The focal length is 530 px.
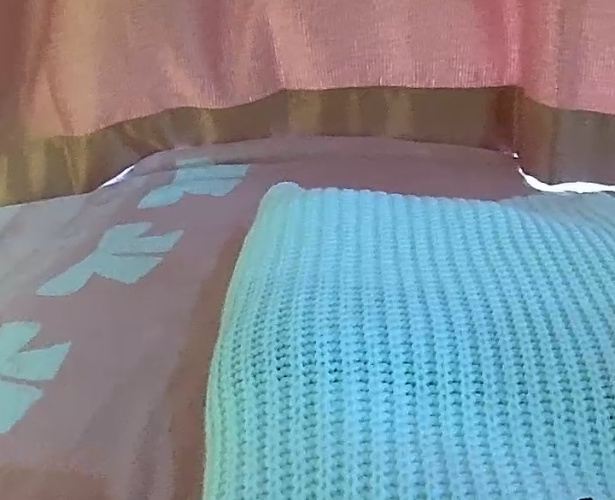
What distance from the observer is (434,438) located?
5.70 inches

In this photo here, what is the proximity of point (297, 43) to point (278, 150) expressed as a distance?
11.5 centimetres

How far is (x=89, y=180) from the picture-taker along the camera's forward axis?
533 millimetres

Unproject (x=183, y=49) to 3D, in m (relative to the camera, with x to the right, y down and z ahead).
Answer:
(-0.121, -0.201, 0.480)

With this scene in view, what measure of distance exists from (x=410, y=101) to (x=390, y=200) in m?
0.270

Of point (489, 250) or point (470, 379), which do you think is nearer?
point (470, 379)

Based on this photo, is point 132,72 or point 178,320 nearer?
point 178,320

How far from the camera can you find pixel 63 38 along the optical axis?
0.468 m

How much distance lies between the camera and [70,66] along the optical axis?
479 mm

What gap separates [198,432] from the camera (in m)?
0.230

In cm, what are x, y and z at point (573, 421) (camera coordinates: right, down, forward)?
(8.3, 5.0, 14.2)

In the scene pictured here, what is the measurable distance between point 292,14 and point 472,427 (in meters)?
0.430

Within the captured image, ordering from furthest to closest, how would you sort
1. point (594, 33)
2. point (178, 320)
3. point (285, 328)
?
point (594, 33) → point (178, 320) → point (285, 328)

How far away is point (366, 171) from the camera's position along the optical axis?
0.489 meters

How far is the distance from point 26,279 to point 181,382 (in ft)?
0.709

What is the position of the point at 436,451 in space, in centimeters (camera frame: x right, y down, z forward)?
(3.8, 5.8, 14.1)

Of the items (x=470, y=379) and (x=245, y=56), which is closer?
(x=470, y=379)

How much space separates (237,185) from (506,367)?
1.234ft

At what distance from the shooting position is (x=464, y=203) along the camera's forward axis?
25.8 centimetres

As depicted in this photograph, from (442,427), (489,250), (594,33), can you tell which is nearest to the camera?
(442,427)

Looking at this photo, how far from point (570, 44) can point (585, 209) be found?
222 mm

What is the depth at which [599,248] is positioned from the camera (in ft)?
0.691

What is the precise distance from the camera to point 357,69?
489mm
